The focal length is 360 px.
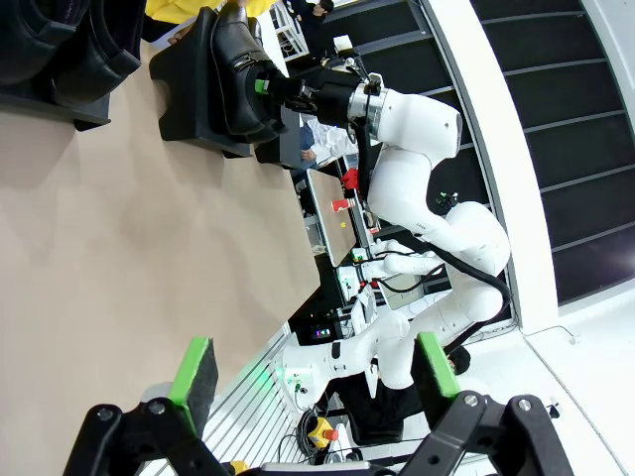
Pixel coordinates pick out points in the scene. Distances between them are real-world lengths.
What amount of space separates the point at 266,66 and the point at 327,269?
5.246 ft

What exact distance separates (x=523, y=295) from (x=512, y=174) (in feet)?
5.062

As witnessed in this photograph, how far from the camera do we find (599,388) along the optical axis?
2393 mm

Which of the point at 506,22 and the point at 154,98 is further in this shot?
the point at 506,22

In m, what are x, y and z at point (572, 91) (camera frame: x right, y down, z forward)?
(3.282, -1.944, 3.476)

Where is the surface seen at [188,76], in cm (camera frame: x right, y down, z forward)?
(-20.4, -26.4, 50.4)

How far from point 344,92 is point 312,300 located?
1.725 m

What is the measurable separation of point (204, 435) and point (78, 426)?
1.400 ft

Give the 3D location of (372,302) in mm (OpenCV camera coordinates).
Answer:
(482, 511, 3043)

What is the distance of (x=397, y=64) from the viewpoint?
14.013ft

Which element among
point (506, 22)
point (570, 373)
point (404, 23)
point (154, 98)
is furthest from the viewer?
point (404, 23)

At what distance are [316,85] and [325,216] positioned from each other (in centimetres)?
163.9

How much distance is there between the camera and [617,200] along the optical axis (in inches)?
139.86

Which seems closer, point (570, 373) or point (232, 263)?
point (232, 263)

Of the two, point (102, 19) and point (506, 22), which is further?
point (506, 22)

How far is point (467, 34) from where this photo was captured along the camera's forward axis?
373.7 centimetres

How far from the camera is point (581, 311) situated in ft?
12.358

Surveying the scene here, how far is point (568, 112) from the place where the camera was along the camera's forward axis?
3.556m

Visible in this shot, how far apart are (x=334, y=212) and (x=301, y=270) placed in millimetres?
1486

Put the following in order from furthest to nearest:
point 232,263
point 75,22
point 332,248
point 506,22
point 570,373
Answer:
point 506,22 > point 570,373 > point 332,248 > point 232,263 > point 75,22

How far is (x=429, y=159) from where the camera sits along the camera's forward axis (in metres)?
0.538

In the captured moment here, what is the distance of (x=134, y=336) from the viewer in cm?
37.1

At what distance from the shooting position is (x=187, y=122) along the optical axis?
513mm
